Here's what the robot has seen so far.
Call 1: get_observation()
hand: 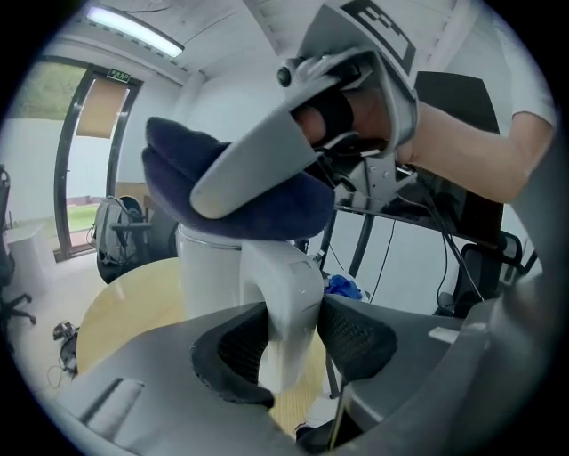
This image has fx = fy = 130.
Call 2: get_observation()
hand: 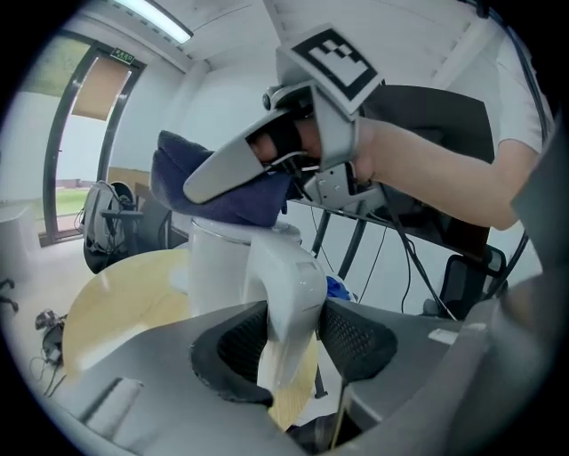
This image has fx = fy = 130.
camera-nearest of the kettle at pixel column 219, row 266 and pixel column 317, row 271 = pixel column 317, row 271
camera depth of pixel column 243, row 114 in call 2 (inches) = 41.9
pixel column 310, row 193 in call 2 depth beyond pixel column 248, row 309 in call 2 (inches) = 2.2
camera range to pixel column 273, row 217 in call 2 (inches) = 5.1
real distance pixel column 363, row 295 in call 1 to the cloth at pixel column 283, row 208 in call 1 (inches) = 25.4
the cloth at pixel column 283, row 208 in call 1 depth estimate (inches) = 4.1
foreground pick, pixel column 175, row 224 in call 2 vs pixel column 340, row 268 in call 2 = pixel column 340, row 268 in call 2
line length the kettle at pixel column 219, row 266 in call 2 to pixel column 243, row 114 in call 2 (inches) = 61.5
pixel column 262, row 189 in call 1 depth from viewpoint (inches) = 3.4
